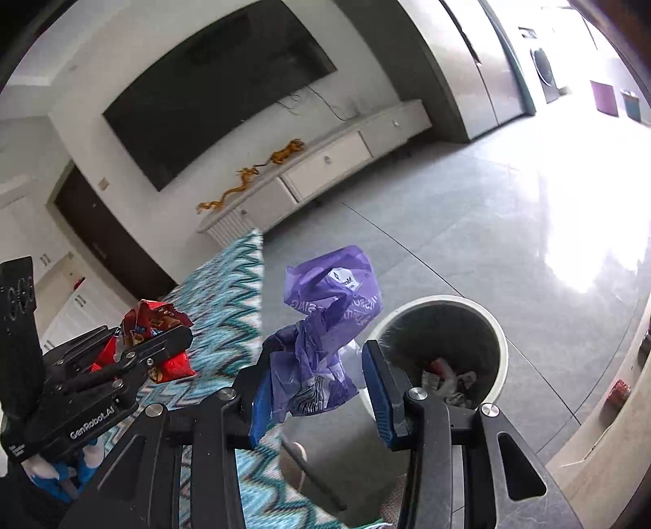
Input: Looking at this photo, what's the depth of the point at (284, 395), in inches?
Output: about 4.2 inches
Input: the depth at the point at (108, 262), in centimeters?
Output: about 209.1 centimeters
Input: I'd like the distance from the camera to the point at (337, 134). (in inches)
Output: about 56.2 inches
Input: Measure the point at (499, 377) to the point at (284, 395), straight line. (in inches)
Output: about 12.3 inches
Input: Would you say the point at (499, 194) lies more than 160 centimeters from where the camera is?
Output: no
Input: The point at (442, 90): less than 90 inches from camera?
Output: yes
